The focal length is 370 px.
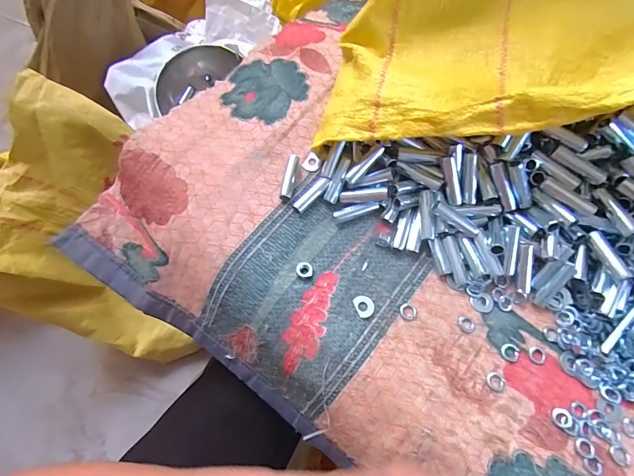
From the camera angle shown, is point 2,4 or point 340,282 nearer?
point 340,282

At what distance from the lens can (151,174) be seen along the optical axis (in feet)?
1.123

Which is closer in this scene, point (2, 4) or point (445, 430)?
point (445, 430)

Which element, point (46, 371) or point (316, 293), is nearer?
point (316, 293)

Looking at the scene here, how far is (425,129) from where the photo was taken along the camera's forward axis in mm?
273

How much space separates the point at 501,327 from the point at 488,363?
33 mm

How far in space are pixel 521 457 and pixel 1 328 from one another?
870mm

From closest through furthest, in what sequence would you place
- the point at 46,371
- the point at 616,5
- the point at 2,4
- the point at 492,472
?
the point at 492,472, the point at 616,5, the point at 46,371, the point at 2,4

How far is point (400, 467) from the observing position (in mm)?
229

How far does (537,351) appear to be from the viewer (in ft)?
0.981

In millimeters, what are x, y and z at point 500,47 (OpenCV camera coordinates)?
(152, -157, 307)

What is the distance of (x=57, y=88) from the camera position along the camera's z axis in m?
0.530

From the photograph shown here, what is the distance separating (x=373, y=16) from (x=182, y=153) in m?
0.211

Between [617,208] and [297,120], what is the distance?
0.277 m

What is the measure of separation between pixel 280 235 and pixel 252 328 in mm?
83

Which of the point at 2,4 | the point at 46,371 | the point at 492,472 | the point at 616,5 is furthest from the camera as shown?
the point at 2,4

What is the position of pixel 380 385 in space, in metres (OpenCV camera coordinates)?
(0.048, 0.114, 0.286)

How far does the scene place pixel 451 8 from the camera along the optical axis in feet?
1.059

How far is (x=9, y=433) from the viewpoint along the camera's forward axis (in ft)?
2.188

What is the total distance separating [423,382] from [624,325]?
0.162m

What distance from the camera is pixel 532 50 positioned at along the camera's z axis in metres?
0.298

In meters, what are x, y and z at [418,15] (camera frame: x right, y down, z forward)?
(0.089, -0.195, 0.325)

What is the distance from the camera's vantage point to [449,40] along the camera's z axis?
1.066 feet
